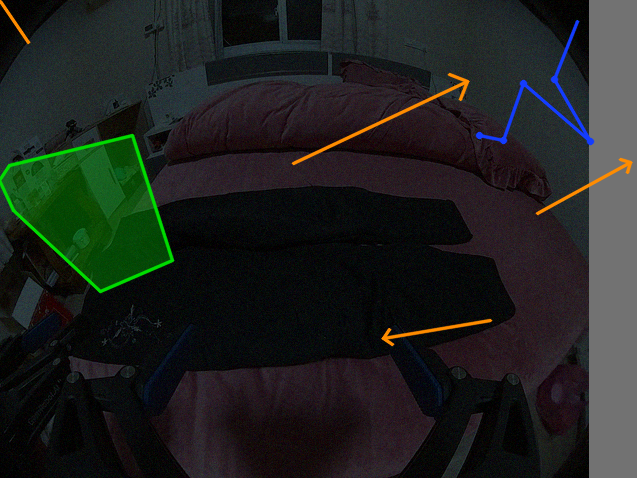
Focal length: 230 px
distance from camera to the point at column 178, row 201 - 498 mm
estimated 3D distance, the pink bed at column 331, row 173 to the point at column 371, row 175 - 107 mm
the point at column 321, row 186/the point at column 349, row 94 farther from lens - the point at column 349, row 94
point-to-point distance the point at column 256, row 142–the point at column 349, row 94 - 355 mm
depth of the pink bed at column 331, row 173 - 556 mm
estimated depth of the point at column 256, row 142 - 631 mm
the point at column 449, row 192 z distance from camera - 508 mm
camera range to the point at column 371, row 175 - 550 mm
